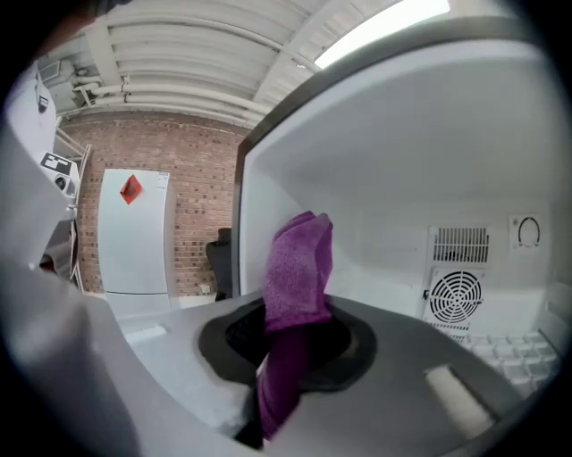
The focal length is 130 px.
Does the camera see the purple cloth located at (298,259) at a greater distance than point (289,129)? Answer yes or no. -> yes
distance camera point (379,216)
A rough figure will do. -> 19 cm
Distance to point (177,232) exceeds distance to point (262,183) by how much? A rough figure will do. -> 102 cm
